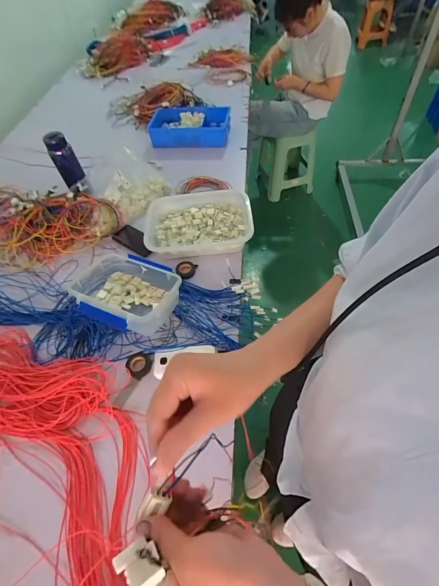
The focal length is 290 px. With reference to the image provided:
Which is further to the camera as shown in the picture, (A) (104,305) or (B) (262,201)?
(B) (262,201)

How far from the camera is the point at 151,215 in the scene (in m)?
0.927

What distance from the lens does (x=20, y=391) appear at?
67.8cm

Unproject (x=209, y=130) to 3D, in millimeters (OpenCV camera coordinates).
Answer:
(-39, -663, 1180)

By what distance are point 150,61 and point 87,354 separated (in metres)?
1.839

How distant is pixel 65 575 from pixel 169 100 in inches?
61.59

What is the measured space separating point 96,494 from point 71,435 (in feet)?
0.423

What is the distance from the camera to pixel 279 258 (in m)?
1.836

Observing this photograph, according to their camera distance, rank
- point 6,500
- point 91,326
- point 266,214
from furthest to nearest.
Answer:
point 266,214 → point 91,326 → point 6,500

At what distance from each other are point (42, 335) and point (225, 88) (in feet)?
5.016

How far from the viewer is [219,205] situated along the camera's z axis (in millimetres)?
938

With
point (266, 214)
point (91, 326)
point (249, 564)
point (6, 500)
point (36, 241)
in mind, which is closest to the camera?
point (249, 564)

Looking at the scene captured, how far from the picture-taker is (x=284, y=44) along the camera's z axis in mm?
1645

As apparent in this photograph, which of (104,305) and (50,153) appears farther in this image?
(50,153)

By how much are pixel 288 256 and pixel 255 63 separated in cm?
111.5

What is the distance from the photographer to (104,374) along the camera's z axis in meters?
0.672

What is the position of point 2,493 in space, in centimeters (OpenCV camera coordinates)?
(-42.4, 39.0, 58.3)

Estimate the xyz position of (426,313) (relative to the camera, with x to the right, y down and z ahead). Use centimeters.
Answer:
(14.4, 1.4, 20.2)

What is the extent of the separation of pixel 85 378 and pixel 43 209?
0.616m

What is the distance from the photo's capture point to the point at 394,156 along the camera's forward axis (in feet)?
6.374

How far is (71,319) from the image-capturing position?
30.54 inches

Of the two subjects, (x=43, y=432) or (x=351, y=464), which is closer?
(x=351, y=464)

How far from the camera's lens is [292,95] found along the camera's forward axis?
158.1cm
